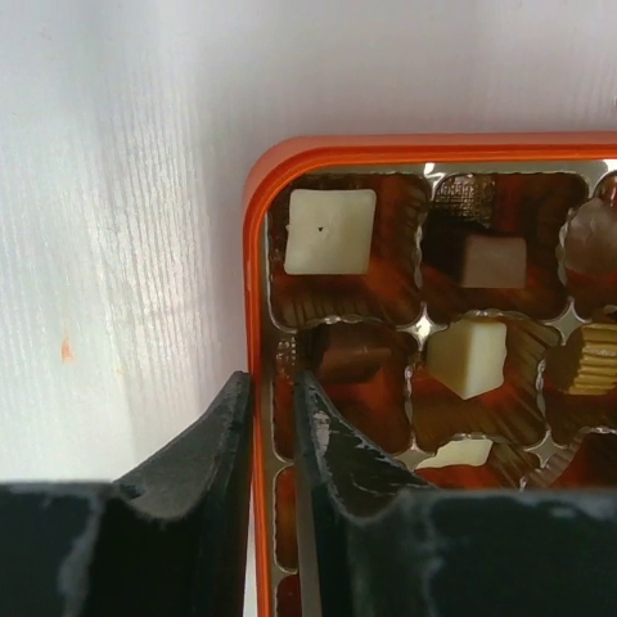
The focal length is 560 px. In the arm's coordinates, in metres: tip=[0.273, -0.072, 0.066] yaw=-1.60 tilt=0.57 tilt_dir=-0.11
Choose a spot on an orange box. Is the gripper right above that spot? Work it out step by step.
Orange box: pixel (530, 153)
Spot straight below the gripper: (266, 315)
Error right in the image: about 0.067 m
Error up in the image: about 0.058 m
Image right, in the arm's axes = (cos(yaw), sin(yaw)) = (cos(-1.60), sin(-1.60)) = (-0.029, -1.000)
Image up, in the arm's axes = (-sin(yaw), cos(yaw)) = (1.000, -0.029)
Move = error right * image right + error up * image up = 0.067 * (-0.029, -1.000) + 0.058 * (1.000, -0.029) = (0.056, -0.069) m
Target = tip + move = (0.273, -0.072) + (0.056, -0.069) = (0.329, -0.141) m
Distance to move = sqrt(0.056^2 + (-0.069)^2) = 0.089 m
Lined up (within 0.02 m)? 0.089 >= 0.02, so no
